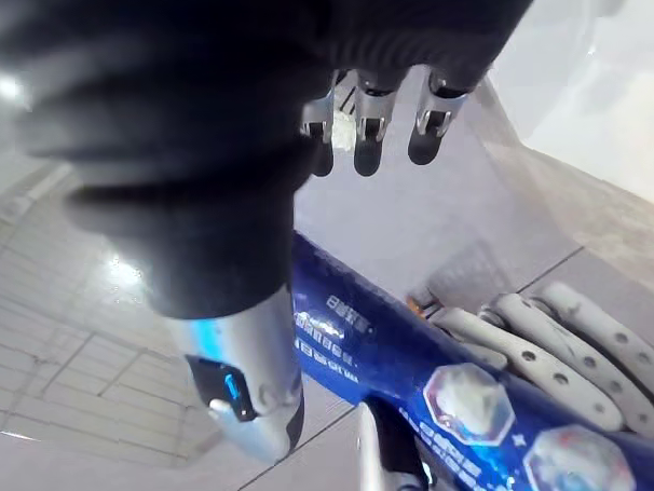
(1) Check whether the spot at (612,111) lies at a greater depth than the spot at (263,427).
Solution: Yes
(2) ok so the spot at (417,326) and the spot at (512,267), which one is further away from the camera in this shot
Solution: spot at (512,267)
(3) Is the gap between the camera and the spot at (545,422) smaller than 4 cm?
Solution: No
